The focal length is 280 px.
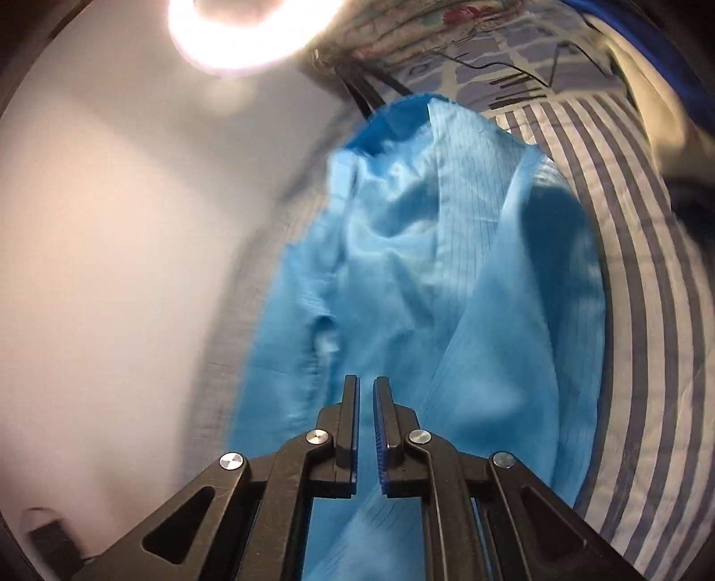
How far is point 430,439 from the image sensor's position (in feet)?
0.250

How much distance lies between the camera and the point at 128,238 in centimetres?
38.9

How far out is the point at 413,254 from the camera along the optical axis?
0.184 m

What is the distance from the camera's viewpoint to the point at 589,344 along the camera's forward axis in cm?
9.5

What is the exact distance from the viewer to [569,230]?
10.8cm

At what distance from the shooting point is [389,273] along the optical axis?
0.182m

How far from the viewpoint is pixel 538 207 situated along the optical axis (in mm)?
109

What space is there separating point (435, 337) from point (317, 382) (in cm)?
10.5

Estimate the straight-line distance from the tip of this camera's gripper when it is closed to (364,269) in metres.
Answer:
0.092

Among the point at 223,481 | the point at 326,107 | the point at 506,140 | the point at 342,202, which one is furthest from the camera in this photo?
the point at 326,107

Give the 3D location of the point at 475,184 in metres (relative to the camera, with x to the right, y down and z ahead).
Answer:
(0.080, -0.086, 0.164)

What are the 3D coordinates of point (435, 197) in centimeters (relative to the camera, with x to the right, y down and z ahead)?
(5.9, -8.6, 19.6)

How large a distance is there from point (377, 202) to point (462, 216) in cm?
7.6

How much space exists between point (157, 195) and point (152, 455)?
56.0 centimetres

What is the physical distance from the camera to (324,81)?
712 millimetres

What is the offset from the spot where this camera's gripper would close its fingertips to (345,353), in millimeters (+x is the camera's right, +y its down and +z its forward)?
(-12, -3, 73)

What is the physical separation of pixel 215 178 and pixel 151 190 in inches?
6.20

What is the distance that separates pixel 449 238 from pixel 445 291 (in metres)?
0.039

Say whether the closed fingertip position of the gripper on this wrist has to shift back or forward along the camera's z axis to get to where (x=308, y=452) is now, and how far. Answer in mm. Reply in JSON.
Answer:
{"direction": "back", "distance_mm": 59}

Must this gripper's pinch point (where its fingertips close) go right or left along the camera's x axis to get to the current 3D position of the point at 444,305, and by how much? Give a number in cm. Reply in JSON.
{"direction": "right", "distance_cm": 4.9}

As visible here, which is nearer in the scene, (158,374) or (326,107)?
(158,374)

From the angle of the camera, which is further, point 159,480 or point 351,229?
point 159,480

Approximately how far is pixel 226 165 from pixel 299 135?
0.255 m

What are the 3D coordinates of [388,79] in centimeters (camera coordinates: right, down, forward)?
(3.9, -31.3, 27.7)

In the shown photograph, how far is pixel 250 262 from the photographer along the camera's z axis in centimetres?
44.9

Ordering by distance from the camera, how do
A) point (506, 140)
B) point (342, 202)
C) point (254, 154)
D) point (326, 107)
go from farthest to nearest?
1. point (326, 107)
2. point (254, 154)
3. point (342, 202)
4. point (506, 140)
